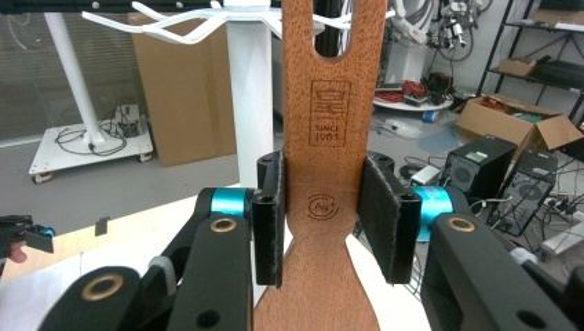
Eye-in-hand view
- depth of pixel [430, 113]
[feet]
- 9.1 feet
- Okay, pixel [95, 69] versus pixel [163, 226]: which one's closer to the camera?
- Pixel [163, 226]
- Which of the two, pixel [382, 97] or pixel [99, 32], is further from the camera?
- Pixel [382, 97]
- Camera-to-pixel [108, 123] range in feet?
- 7.4 feet
- Find the distance between pixel [550, 54] and the camera. [feet]
- 8.2 feet
- Pixel [382, 97] is how far from pixel [430, 113] in feet?
- 1.5 feet
